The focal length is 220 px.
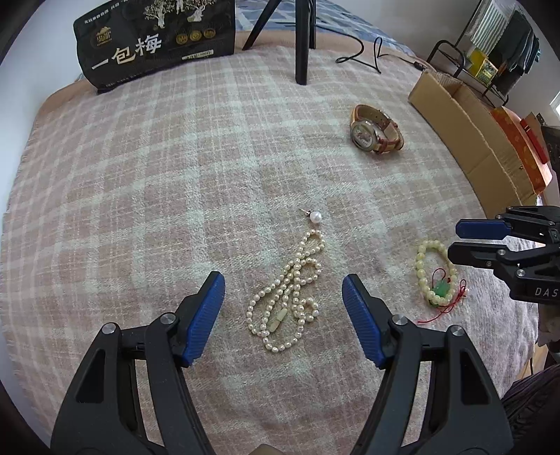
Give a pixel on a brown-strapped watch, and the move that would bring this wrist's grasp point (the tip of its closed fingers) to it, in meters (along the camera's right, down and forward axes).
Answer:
(375,131), offset (0.088, -0.119, 0.046)

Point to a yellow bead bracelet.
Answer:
[420,266]

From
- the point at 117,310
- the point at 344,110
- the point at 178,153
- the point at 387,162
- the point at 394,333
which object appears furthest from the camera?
the point at 344,110

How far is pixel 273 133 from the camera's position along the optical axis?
186 mm

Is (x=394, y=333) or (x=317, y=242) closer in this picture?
(x=394, y=333)

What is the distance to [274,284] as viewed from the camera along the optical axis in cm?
13.7

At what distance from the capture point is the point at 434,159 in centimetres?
21.0

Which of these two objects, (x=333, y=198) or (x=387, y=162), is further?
(x=387, y=162)

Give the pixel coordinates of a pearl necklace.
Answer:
(286,298)

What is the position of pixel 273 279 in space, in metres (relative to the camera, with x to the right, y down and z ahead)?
(-0.005, 0.039, 0.140)

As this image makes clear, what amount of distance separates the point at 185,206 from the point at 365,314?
5.41 inches

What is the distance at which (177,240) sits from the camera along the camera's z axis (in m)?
0.14

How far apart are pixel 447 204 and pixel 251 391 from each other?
253 millimetres

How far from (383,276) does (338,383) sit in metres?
0.09

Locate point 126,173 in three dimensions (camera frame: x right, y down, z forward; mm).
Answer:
(-138, -43, 153)

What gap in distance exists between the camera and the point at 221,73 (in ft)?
0.72

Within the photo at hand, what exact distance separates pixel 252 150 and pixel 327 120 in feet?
0.29

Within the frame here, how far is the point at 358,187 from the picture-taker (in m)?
0.17

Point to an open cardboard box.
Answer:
[465,140]

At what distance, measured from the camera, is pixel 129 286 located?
121 mm

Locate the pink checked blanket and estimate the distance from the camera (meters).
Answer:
(139,174), 0.154 meters

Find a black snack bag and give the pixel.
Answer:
(158, 38)

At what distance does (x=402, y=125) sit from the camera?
22.3cm
